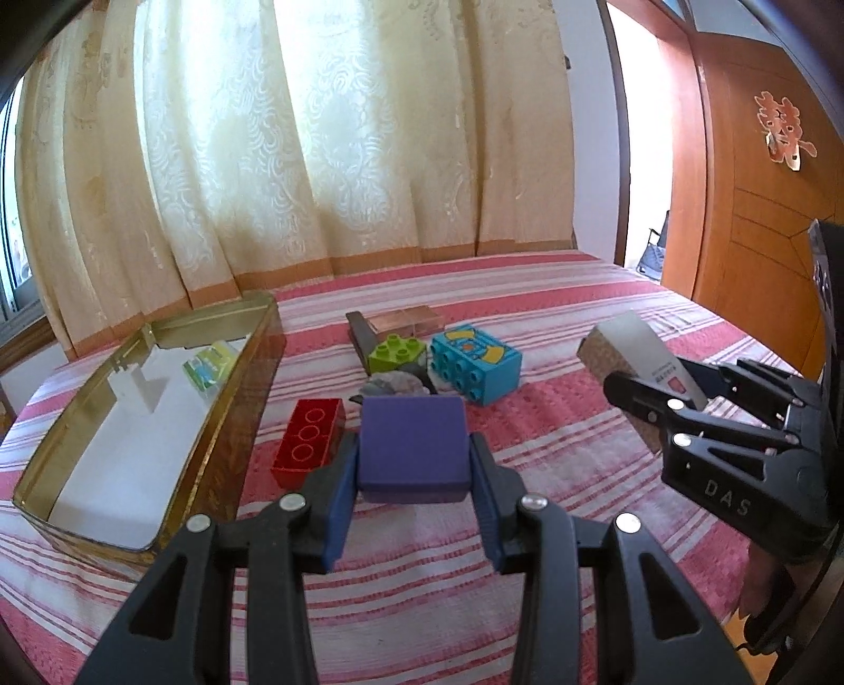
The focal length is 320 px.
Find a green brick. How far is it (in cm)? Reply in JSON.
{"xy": [396, 351], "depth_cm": 21.9}
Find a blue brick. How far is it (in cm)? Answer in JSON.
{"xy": [475, 364], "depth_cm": 21.8}
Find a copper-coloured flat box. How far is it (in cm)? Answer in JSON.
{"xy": [406, 322], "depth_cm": 31.1}
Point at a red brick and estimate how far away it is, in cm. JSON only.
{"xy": [309, 440], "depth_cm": 17.7}
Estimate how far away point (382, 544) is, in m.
0.141
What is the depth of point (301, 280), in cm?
48.3
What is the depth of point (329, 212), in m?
0.455
